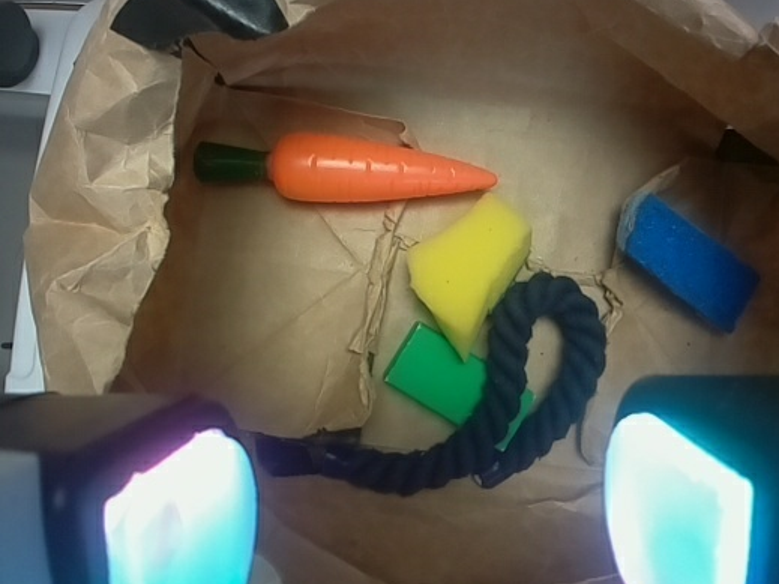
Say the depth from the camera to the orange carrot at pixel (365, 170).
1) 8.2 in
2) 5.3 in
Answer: 1
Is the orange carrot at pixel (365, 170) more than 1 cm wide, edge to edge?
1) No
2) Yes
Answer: 2
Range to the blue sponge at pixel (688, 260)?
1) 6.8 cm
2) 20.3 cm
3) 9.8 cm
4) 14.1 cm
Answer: 2
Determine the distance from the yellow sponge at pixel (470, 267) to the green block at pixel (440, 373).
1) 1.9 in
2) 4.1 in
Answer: 1
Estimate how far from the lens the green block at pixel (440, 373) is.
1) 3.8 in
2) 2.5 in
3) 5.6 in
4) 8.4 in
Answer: 4
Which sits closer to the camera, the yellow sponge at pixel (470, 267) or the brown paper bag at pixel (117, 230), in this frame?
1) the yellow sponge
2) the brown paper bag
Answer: 2
